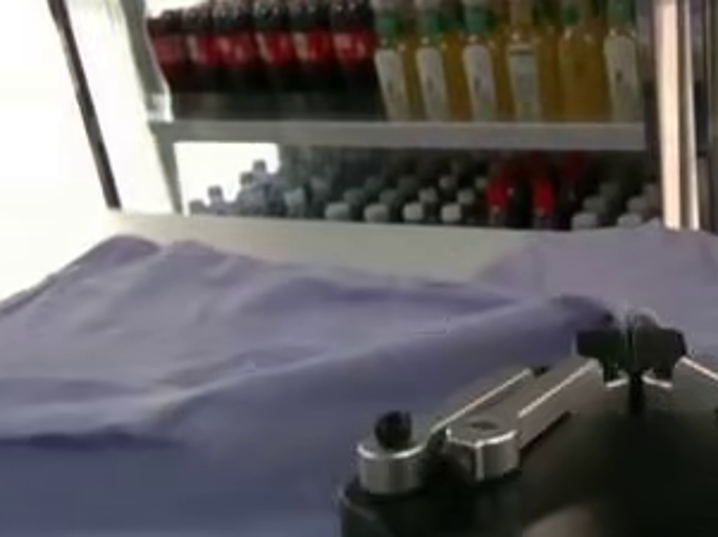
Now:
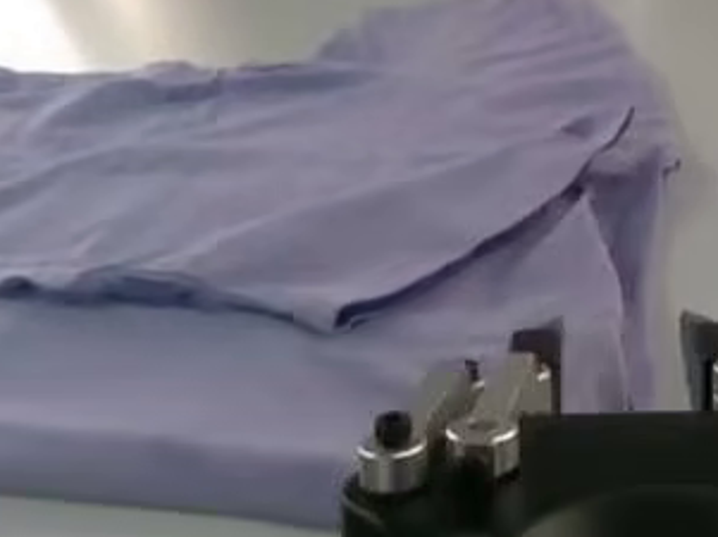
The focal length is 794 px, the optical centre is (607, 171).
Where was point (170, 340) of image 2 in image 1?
out of view
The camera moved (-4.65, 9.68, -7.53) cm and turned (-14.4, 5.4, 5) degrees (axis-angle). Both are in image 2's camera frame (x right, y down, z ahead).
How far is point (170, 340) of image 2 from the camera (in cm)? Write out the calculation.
In image 1: out of view, so can't triangulate
Depth ≈ 30.9 cm
